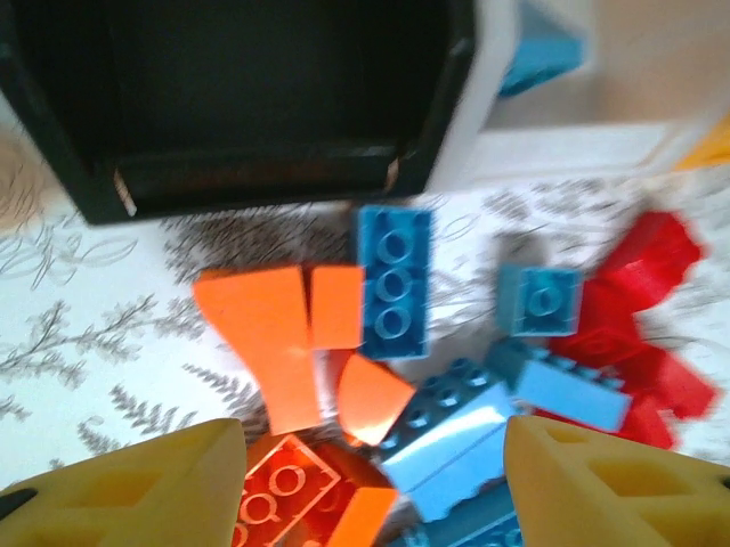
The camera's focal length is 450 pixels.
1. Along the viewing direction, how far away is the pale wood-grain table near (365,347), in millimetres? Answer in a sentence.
I can't see the pale wood-grain table here.
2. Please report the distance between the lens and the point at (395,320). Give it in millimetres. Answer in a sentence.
The point at (395,320) sits about 189 mm away.
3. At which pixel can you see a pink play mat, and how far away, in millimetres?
I can't answer that: there isn't a pink play mat in the photo.
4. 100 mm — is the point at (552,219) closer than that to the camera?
no
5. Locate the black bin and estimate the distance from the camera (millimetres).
(251,189), 151 mm
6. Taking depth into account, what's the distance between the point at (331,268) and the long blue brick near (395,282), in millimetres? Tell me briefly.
Looks like 32 mm.
